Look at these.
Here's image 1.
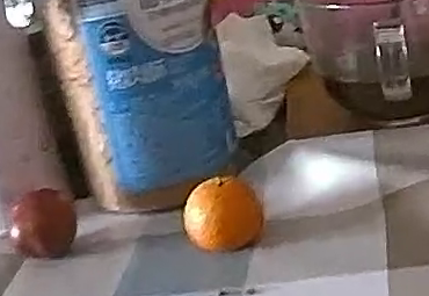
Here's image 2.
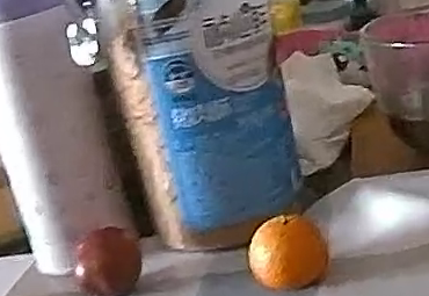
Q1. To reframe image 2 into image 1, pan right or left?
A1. right

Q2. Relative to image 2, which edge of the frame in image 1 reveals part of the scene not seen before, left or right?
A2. right

